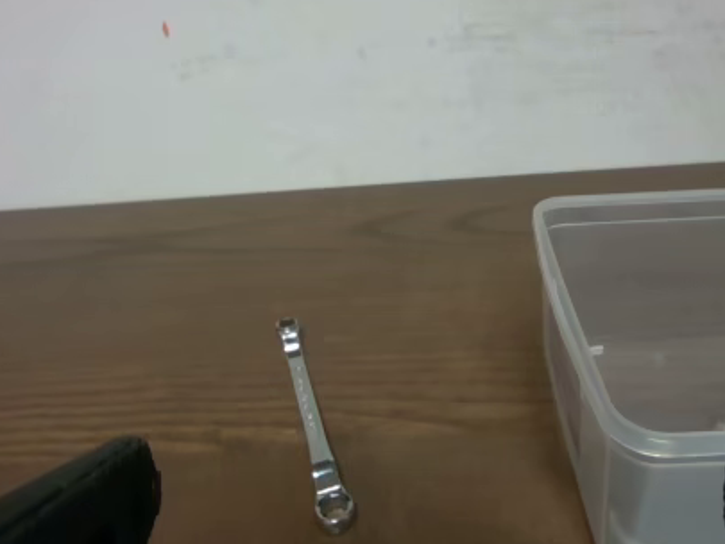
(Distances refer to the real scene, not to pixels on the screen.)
Q1. Pixel (672,158) and pixel (88,391): distance?
A1. 22.0 inches

Q2. How much is the distance from pixel (378,290) to pixel (546,301)?
A2. 7.4 inches

Q3. In this picture, how far from the camera is pixel (88,391)?
A3. 15.3 inches

Q4. Straight-line distance, pixel (213,195) to pixel (95,163)?
A4. 4.6 inches

Q5. Which has the lower depth value, pixel (213,195) or pixel (546,301)?
A5. pixel (546,301)

